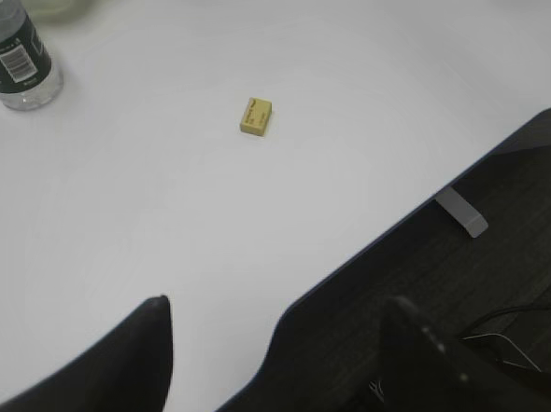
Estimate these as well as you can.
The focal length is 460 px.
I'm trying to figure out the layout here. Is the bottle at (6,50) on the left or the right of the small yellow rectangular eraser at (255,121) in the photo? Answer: left
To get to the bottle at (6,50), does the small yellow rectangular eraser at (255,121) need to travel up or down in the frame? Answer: up
